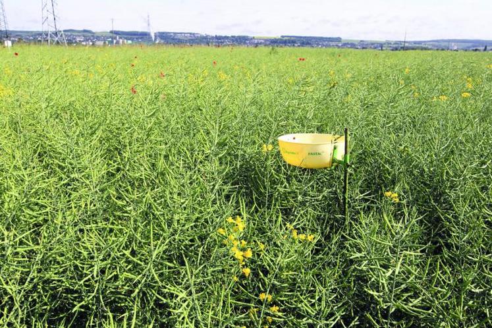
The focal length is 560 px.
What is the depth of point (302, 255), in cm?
206.8
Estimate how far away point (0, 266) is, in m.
1.915
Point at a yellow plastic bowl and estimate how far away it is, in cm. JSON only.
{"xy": [311, 149], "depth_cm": 227.1}
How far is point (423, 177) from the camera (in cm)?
252.5
